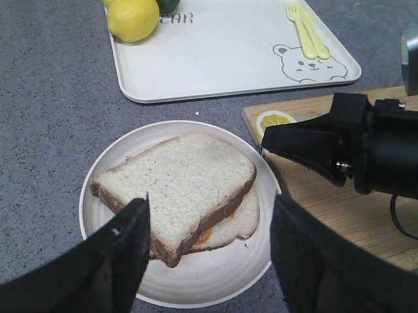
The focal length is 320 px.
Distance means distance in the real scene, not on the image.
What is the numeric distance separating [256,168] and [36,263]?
22.8cm

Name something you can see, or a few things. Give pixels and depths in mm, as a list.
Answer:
- round white dish [196,295]: 275 mm
- whole lemon [132,18]: 445 mm
- yellow fork [304,41]: 545 mm
- bread [177,179]: 295 mm
- lemon slice [274,120]: 403 mm
- white bear tray [216,65]: 481 mm

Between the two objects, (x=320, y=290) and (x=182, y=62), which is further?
(x=182, y=62)

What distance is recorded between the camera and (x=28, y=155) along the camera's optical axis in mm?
346

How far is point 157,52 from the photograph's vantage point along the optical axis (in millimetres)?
479

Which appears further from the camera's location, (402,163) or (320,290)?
(402,163)

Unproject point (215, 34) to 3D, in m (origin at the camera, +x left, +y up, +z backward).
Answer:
(-0.009, 0.179, -0.531)

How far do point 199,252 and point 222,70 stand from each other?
10.75 inches

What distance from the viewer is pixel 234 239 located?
0.310 meters

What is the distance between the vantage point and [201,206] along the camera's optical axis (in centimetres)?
27.7

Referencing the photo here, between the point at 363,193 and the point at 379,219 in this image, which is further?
the point at 379,219

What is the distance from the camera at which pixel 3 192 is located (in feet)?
1.040

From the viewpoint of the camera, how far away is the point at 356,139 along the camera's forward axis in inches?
8.21

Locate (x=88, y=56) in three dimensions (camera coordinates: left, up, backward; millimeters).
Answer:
(172, 121, -455)

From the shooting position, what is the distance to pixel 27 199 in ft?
1.038

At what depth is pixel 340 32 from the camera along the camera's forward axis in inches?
23.62

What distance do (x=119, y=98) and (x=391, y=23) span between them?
1.865 feet

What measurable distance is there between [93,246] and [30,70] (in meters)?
0.416
